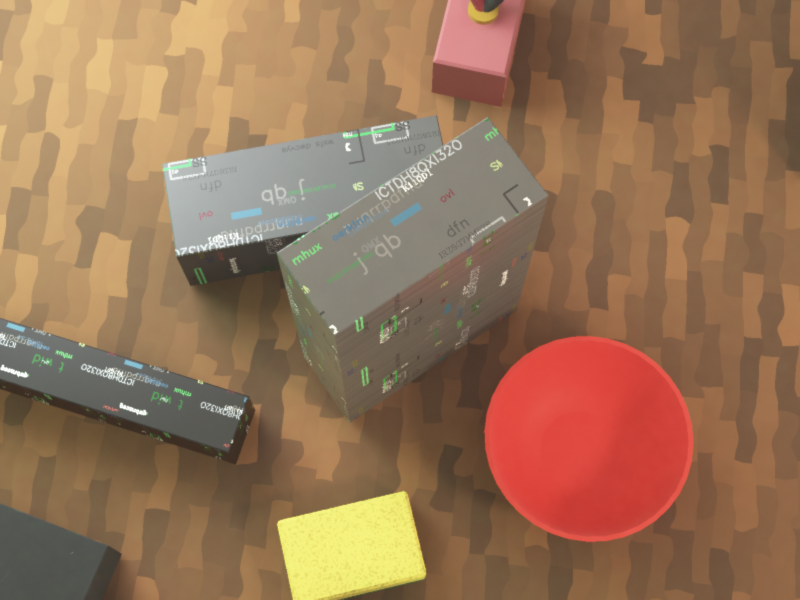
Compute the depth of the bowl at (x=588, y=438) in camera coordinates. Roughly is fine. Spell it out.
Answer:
ninety-six centimetres
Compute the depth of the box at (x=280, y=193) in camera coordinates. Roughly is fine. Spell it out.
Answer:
ninety-five centimetres
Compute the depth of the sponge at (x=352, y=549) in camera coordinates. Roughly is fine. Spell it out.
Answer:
ninety-two centimetres
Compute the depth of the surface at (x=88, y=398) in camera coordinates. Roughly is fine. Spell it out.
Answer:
ninety-three centimetres
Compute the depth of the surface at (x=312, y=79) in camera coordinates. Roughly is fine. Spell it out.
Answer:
one hundred five centimetres
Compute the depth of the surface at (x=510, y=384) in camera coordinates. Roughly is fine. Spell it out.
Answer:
ninety-four centimetres
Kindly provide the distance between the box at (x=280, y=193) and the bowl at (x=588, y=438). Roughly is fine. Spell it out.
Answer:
twenty-seven centimetres
